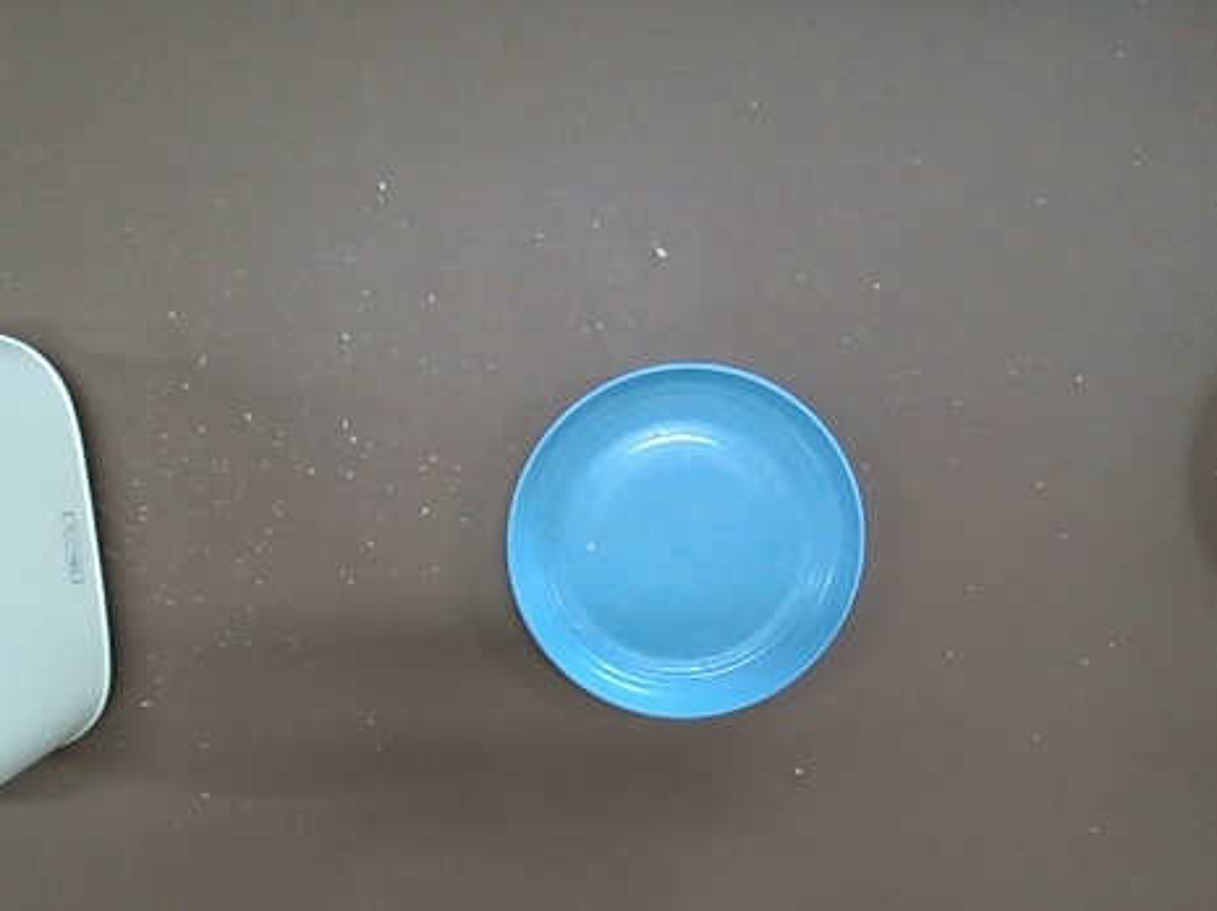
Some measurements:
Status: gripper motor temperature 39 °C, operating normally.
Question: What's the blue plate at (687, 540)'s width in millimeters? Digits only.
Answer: 198

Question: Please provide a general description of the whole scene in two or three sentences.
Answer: The photograph shows a brown surface from above, with a round, shallow blue dish resting on it and many small pale crumbs or specks scattered around. A pale, rounded object with a small marking enters the view at the left edge. Part of a dark, curved shape is visible at the right edge.

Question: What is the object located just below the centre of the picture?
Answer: It is a round, shallow blue plate or dish.

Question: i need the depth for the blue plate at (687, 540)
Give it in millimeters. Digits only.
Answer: 575

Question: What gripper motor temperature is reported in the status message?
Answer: The reported gripper motor temperature is 39 °C.

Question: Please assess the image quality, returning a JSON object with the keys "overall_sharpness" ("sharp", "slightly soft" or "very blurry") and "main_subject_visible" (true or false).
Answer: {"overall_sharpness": "slightly soft", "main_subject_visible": true}

